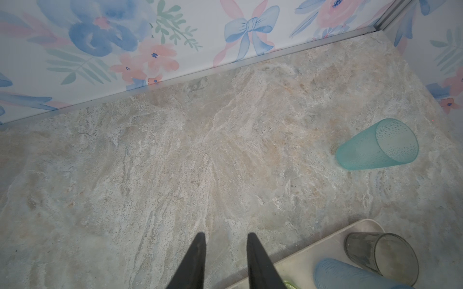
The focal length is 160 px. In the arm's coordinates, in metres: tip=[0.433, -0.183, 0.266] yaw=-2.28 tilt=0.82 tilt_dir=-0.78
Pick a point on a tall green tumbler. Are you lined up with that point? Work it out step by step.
Tall green tumbler: at (384, 146)
Spot straight below the gripper: (219, 217)
Gap right in the picture ~ 0.288 m
Gap up in the picture ~ 0.113 m
Picture right, in the arm's axes = (cos(yaw), sin(yaw)) = (cos(-2.28), sin(-2.28)) = (-0.651, -0.759)
Picture up, in the arm's axes = (-sin(yaw), cos(yaw)) = (0.759, -0.651)
Move = gap right * picture right + gap up * picture up = 0.288 * (-0.651, -0.759) + 0.113 * (0.759, -0.651) = (-0.102, -0.292) m
Goal = tip + move = (0.433, -0.183) + (-0.102, -0.292) = (0.331, -0.475) m
Length of the move = sqrt((-0.102)**2 + (-0.292)**2) = 0.309 m
Lined up (within 0.02 m)? 0.309 >= 0.02, so no
